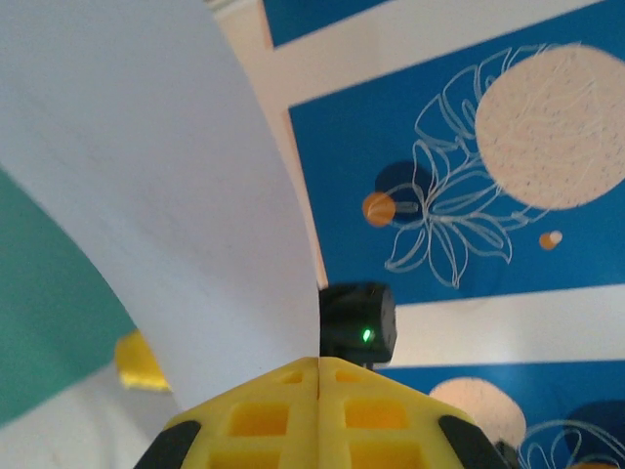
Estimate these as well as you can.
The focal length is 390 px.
Let me know the depth of the folder seen at 39,313. Give it in inches.
15.7 inches
Depth estimate for point 471,197, please. Give it in inches.
25.6 inches
Is point 356,168 less than 15 inches out from the lens? (Y/N)
N
Find the distance between point 571,41 and the camera. Give it in inches.
22.0 inches
What's the distance to point 74,249 from the camera position, in inches?
17.4 inches
Measure the straight-line distance from point 571,41 to point 74,249. Give it in inches.
28.8 inches
what depth is point 479,435 at
Give it in inches.
2.3 inches
Point 458,356 vs point 77,380, which is nearer the lens?
point 77,380
